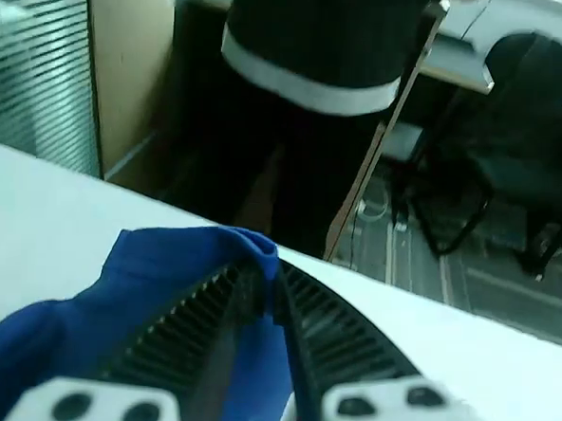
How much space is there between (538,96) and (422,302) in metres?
1.620

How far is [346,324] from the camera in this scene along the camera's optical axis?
99 mm

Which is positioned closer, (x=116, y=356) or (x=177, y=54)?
(x=116, y=356)

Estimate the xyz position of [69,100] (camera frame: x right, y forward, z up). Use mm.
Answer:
(-642, 1316, 334)

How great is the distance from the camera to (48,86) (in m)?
1.212

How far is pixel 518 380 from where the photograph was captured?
51.6cm

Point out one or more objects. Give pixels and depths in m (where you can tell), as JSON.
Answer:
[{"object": "table", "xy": [50, 205], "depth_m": 0.573}, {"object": "blue shirt", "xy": [118, 308]}, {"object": "dark-clothed person", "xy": [326, 44], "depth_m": 0.766}, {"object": "dark chair", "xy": [516, 157], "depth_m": 1.802}]

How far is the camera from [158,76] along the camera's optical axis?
184.2cm

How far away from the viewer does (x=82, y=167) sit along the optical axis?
1.451 meters

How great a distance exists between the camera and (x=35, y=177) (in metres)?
0.606

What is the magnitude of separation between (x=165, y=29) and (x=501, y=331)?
173.5 cm

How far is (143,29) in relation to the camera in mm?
1638

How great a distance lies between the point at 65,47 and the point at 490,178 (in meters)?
1.499

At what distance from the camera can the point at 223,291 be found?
0.113 meters

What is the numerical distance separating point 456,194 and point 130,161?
1453 mm

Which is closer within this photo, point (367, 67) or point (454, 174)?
point (367, 67)

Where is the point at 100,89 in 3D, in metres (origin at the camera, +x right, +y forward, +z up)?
(-0.601, 1.436, 0.403)

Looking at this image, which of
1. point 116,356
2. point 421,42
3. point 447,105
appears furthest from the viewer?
point 447,105
